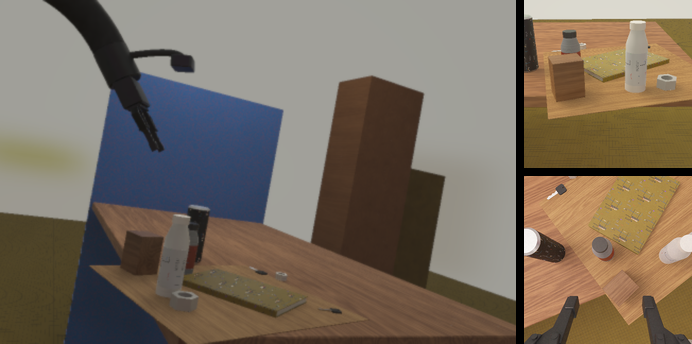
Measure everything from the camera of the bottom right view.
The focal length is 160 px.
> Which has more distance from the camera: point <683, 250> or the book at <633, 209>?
I think the book at <633, 209>.
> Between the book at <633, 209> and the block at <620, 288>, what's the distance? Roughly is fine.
Just about 21 centimeters.
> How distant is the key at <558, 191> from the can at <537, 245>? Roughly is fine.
22 centimeters
